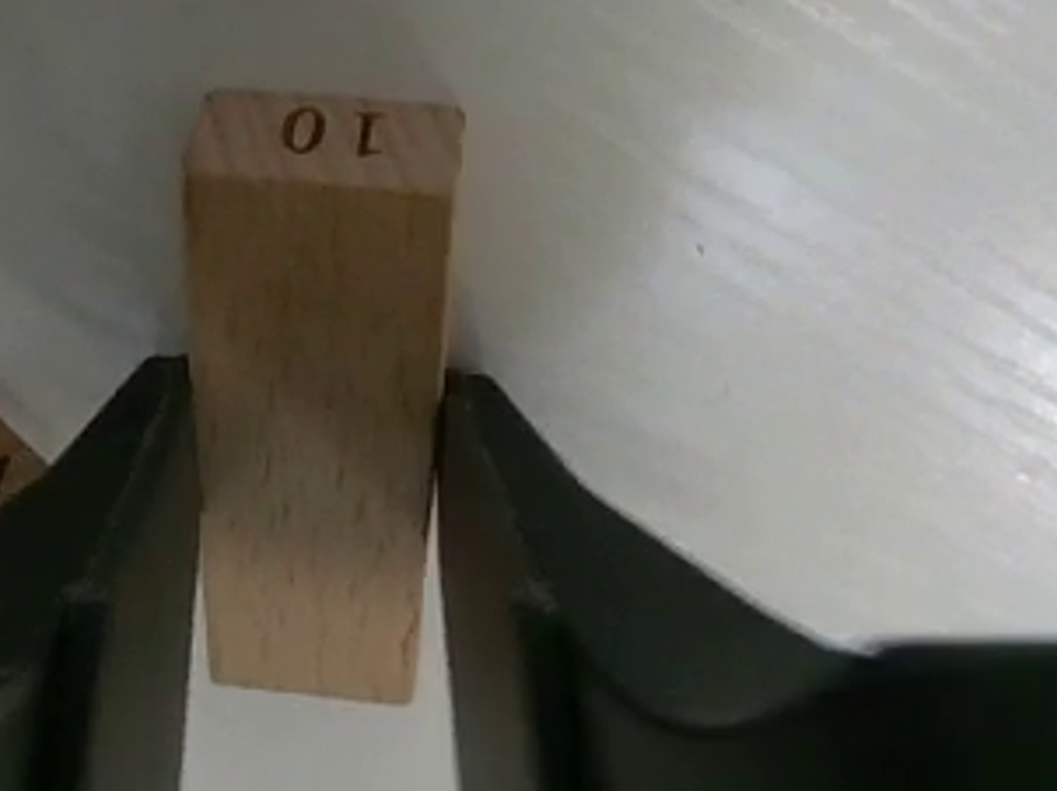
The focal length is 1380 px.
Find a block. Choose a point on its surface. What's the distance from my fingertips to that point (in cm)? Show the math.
Where the fingertips would meet: at (311, 403), depth ~ 14.9 cm
Block: at (316, 194), depth ~ 12.0 cm
Ahead = object depth - fingertip depth = 12.0 - 14.9 = -2.9 cm
Right of the fingertips ~ 0.1 cm
Down from the fingertips ~ -2.2 cm
Total distance = sqrt(ahead**2 + right**2 + down**2) = sqrt((-2.9)**2 + 0.1**2 + (-2.2)**2) = 3.6 cm
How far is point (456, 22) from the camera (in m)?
0.123
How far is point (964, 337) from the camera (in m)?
0.136
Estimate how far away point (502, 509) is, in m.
0.101
